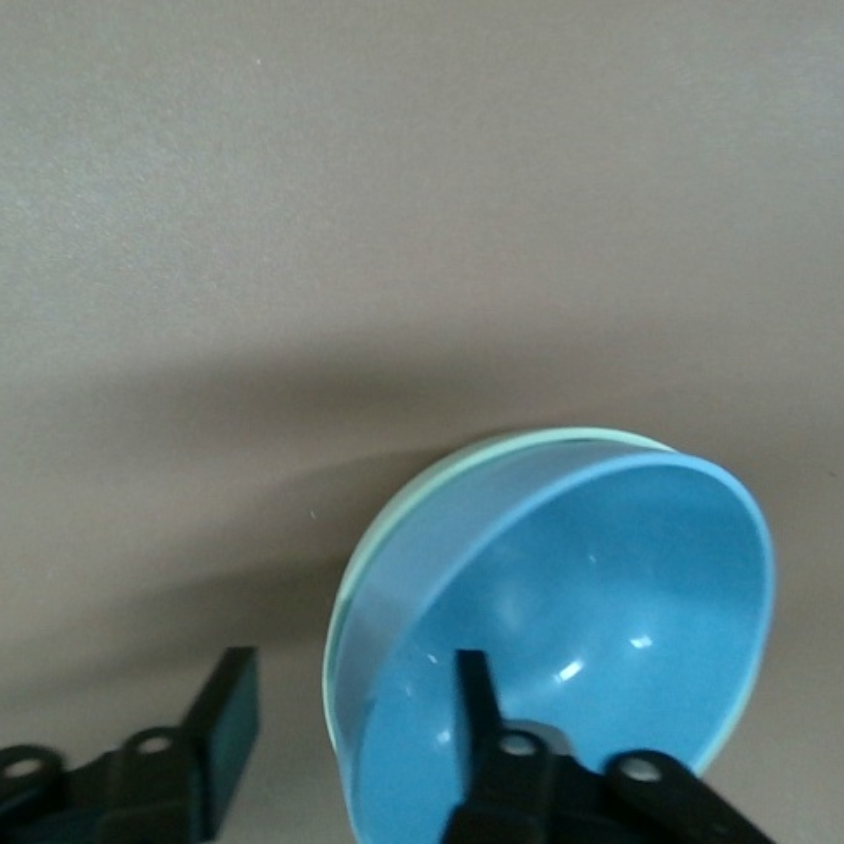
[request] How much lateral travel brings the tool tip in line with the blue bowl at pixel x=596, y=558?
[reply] 7.8 centimeters right, more or less.
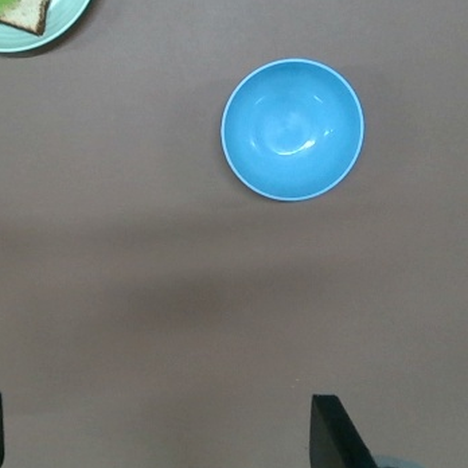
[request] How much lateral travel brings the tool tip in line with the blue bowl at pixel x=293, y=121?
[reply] 11.3 centimeters right, more or less.
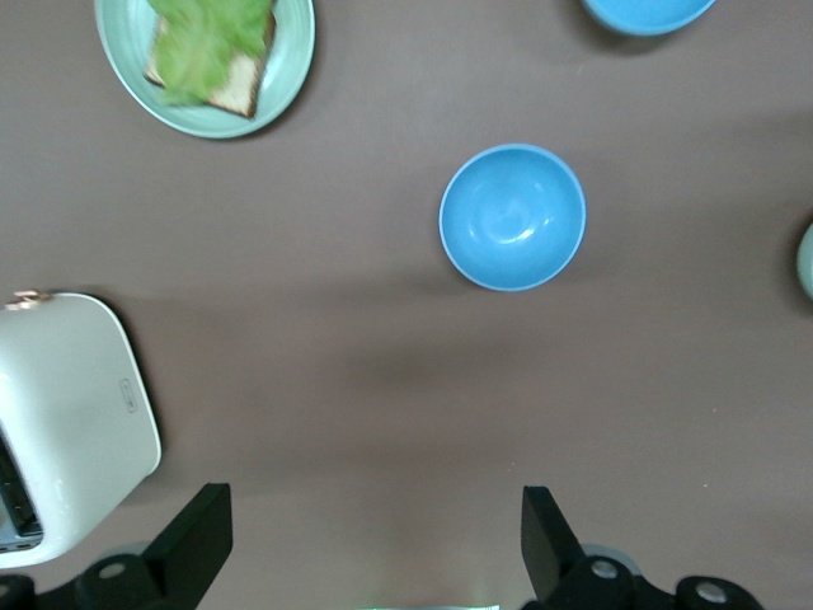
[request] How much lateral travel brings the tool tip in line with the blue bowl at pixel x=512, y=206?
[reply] 11.1 centimeters right, more or less.
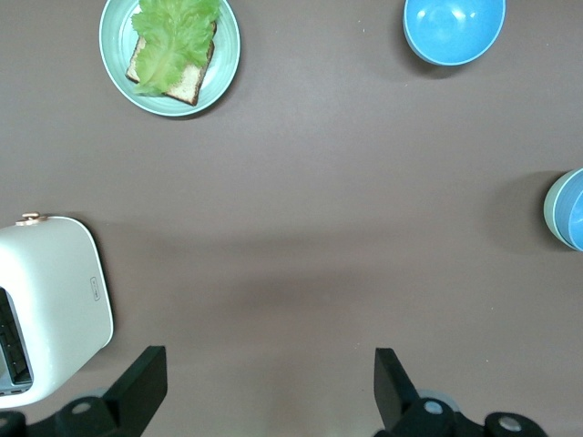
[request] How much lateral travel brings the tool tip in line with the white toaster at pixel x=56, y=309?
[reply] 29.5 centimeters left, more or less.
